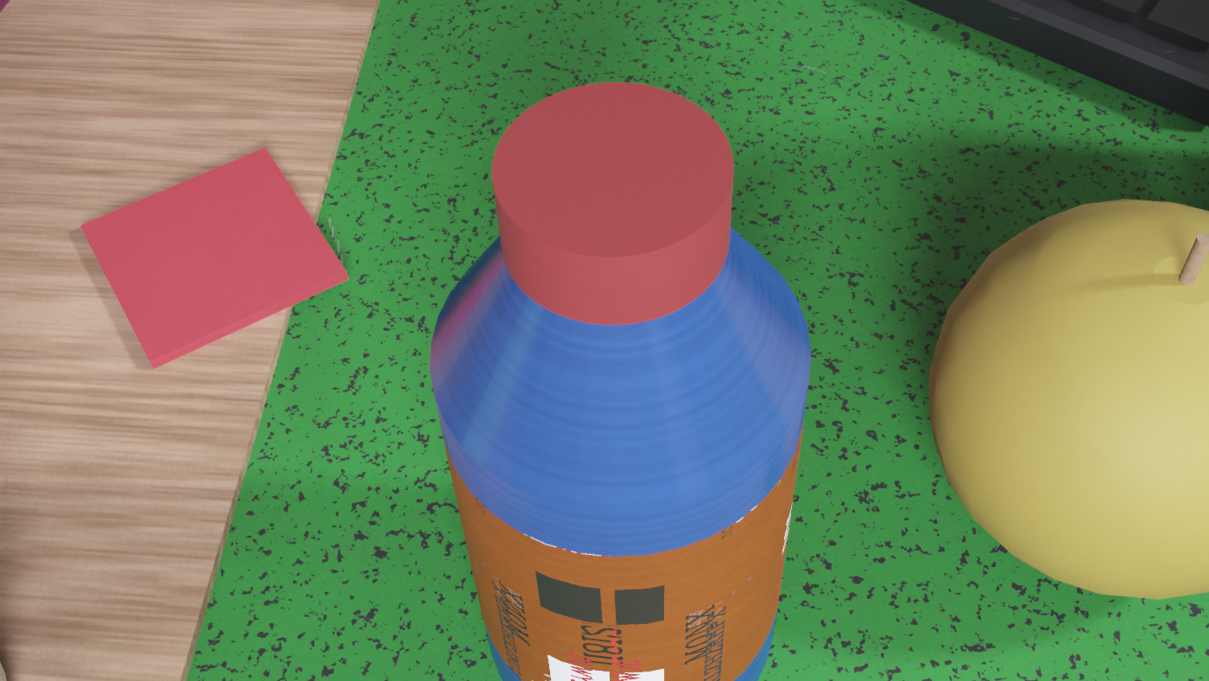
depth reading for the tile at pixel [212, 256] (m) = 0.325
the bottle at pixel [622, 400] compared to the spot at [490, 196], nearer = bottle at pixel [622, 400]
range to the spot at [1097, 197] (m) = 0.335
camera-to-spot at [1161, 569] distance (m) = 0.237
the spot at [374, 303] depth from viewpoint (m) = 0.322
